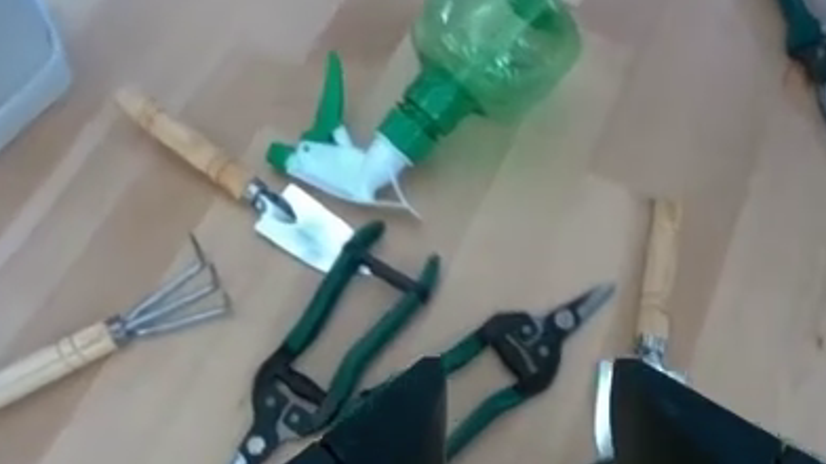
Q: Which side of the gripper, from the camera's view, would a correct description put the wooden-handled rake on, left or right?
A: left
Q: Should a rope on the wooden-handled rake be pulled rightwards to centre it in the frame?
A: yes
